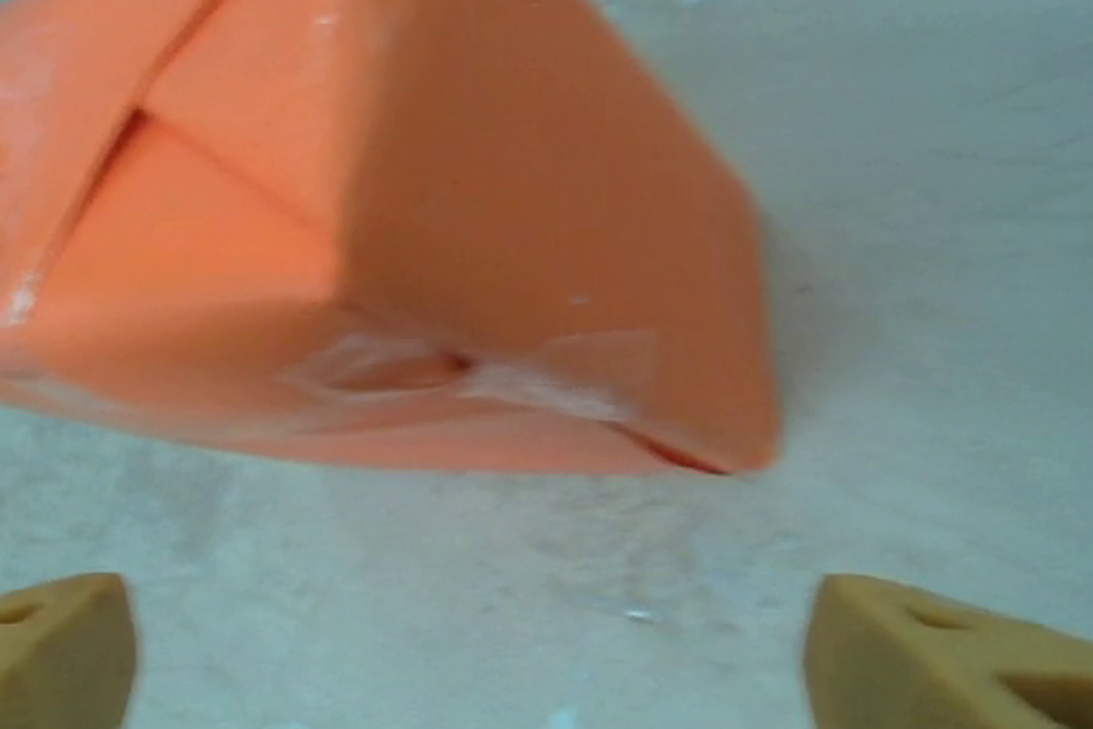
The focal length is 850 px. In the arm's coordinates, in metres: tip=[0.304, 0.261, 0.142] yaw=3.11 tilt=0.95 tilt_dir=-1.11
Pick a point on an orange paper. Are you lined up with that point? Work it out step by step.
Orange paper: pixel (309, 176)
Going straight down, the gripper lands at: (777, 606)
Gap right in the image ≈ -0.002 m
Gap up in the image ≈ 0.043 m
Image right, in the arm's axes = (cos(yaw), sin(yaw)) = (cos(3.11), sin(3.11)) = (-1.000, 0.032)
Image up, in the arm's axes = (-sin(yaw), cos(yaw)) = (-0.032, -1.000)
Move = gap right × image right + gap up × image up = -0.002 × (-1.000, 0.032) + 0.043 × (-0.032, -1.000) = (0.001, -0.043) m
Target = tip + move = (0.304, 0.261) + (0.001, -0.043) = (0.305, 0.218) m
Distance to move = √(0.001² + (-0.043)²) = 0.043 m
Lined up (within 0.02 m)? 0.043 ≥ 0.02, so no
